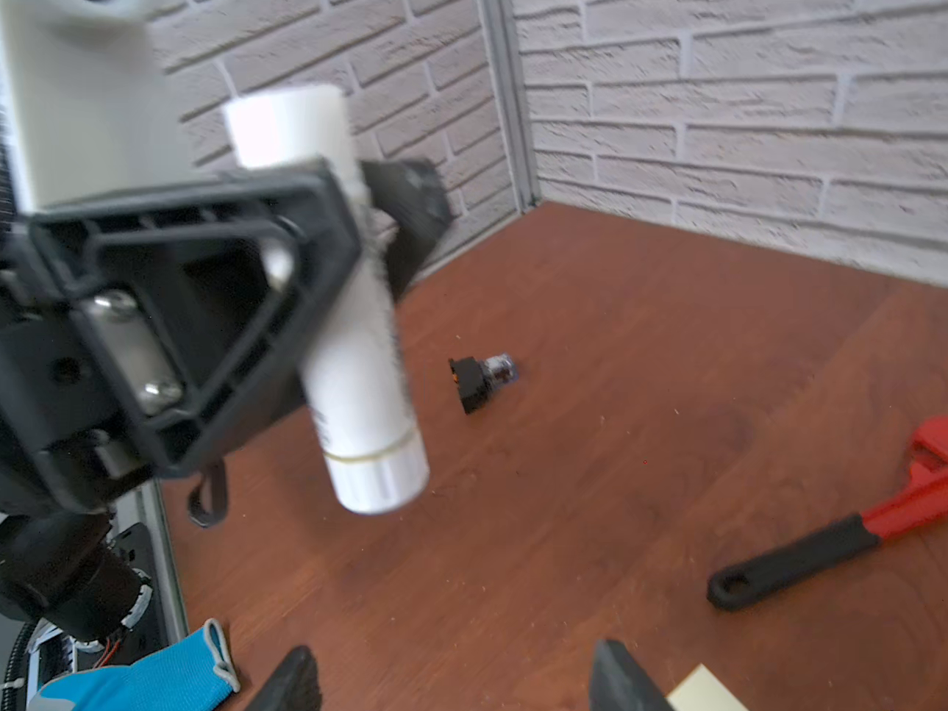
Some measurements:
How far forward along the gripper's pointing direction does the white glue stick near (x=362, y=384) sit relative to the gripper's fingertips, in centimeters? 3.8 cm
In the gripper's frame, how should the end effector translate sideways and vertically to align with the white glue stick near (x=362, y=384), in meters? Left 0.019 m; up 0.038 m
